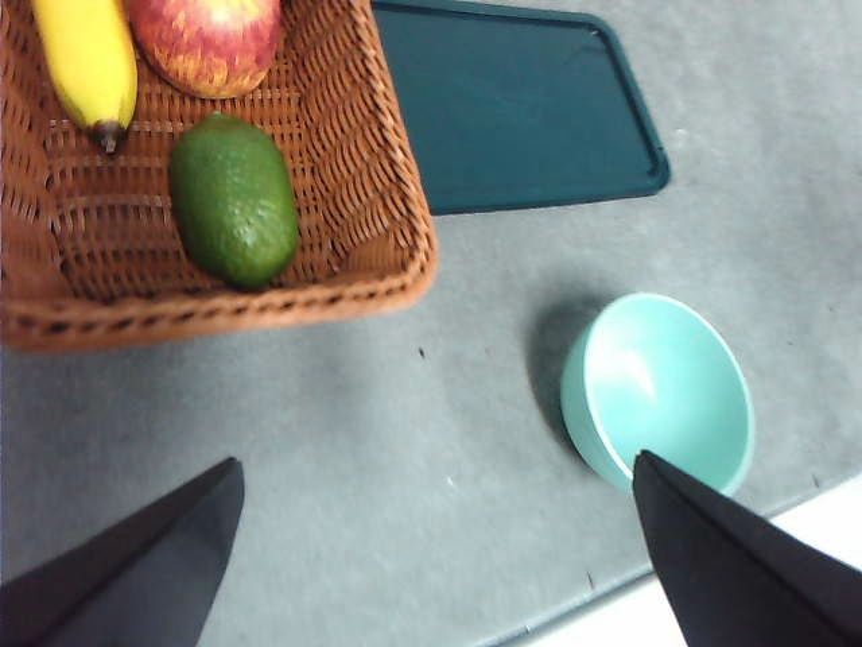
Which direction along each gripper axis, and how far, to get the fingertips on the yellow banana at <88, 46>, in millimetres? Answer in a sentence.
Move 156 mm to the left, 91 mm up and 190 mm forward.

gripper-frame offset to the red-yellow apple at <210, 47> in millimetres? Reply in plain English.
108 mm to the left, 91 mm up and 209 mm forward from the fingertips.

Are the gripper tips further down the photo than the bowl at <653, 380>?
Yes.

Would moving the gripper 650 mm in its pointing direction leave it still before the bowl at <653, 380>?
no

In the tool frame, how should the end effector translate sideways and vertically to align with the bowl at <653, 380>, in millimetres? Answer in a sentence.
It's 142 mm to the right and 109 mm down in the gripper's frame.

